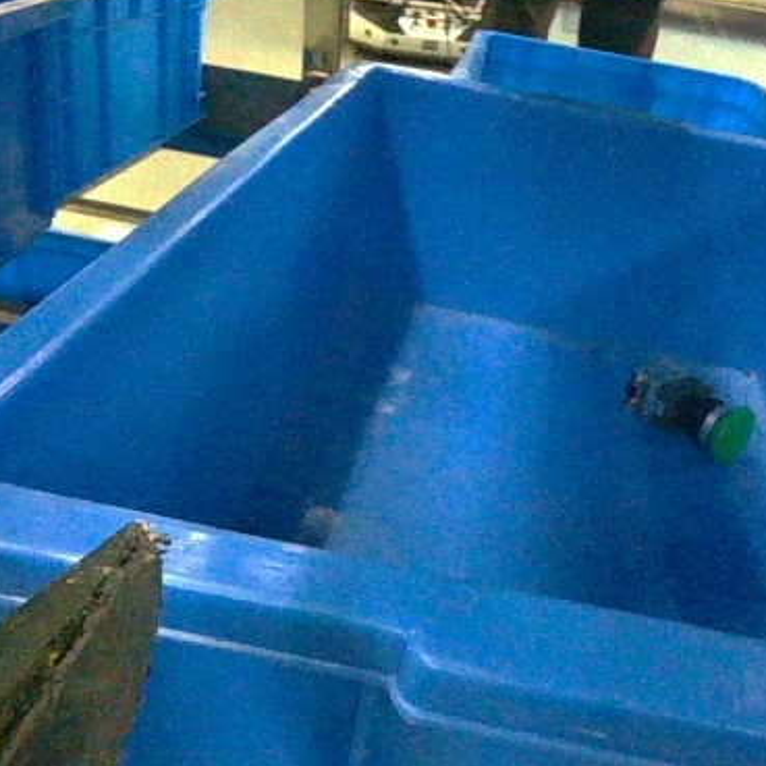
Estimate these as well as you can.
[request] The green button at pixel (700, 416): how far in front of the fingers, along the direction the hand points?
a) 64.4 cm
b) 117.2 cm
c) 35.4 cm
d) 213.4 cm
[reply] c) 35.4 cm
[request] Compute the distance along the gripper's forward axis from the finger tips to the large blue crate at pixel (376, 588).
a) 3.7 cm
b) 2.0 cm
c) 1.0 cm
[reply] a) 3.7 cm
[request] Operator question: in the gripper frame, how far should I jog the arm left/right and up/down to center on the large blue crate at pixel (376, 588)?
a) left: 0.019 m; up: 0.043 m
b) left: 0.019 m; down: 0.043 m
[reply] b) left: 0.019 m; down: 0.043 m
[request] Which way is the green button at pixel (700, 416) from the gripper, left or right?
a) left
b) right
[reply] b) right
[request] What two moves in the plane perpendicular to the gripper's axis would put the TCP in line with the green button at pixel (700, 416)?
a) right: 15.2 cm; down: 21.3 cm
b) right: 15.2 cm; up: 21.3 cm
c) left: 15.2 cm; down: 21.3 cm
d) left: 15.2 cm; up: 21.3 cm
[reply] a) right: 15.2 cm; down: 21.3 cm
